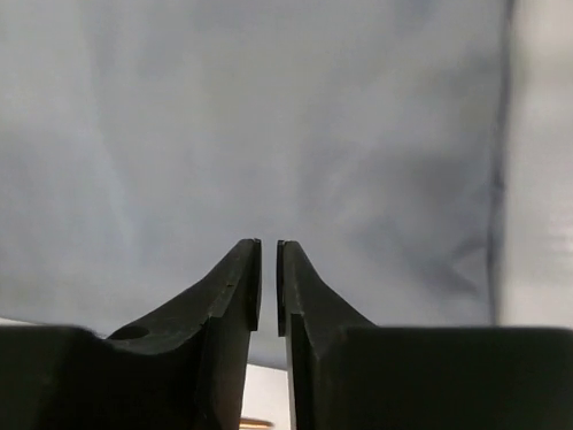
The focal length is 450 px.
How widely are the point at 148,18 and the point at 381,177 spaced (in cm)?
14.5

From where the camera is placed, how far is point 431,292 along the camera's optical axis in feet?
0.776

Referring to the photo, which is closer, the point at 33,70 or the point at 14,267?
the point at 33,70

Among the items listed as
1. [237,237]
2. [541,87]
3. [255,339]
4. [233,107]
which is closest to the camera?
[541,87]

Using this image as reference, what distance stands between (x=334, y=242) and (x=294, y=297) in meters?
0.149

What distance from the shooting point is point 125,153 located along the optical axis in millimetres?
265

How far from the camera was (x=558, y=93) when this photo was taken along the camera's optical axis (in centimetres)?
18.5

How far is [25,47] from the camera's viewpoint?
259mm

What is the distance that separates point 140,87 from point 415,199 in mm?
158

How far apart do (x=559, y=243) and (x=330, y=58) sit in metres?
0.136

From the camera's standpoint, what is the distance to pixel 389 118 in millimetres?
209

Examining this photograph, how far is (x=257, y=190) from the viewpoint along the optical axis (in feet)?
0.807

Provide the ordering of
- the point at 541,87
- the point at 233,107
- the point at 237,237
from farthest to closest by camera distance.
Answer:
the point at 237,237 > the point at 233,107 > the point at 541,87

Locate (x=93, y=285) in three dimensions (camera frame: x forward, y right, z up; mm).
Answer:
(316, -135, -49)

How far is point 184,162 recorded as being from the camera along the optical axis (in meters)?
0.255

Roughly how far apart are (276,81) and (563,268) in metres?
0.163

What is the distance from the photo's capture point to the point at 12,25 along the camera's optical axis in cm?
25.7

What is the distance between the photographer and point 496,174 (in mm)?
204

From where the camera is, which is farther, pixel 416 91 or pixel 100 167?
pixel 100 167

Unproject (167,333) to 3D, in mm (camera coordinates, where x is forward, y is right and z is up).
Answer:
(75, -20, -20)

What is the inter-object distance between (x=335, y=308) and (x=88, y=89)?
0.226 m

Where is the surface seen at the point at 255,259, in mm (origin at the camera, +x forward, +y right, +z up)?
(139, -9, -13)
